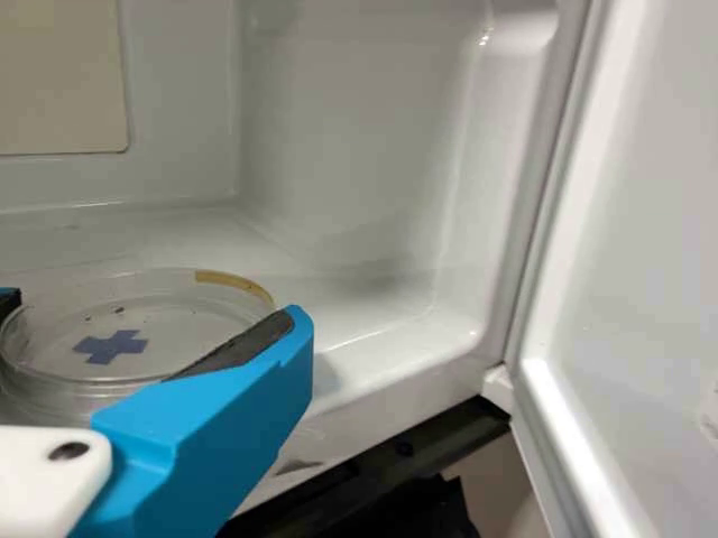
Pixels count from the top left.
- Give me the depth of the spot at <145, 94>. I need it in centimeters. Round it. Write numbers in words.
- thirty-five centimetres
- The spot at <301, 521> vs the spot at <252, 213>, which is nearer the lens?
- the spot at <301, 521>
- Compare the depth of the spot at <444, 476> and the spot at <229, 197>; which is closer to the camera?
- the spot at <444, 476>
- Where along the depth axis is the spot at <132, 25>, counting from the camera (centimeters)? Round it. Write numbers in words.
- thirty-three centimetres
- How far would I have to move to get from the spot at <252, 213> to the spot at <301, 521> in a straight line (centimeters)? Round it. Write numbers in words.
- twenty-five centimetres
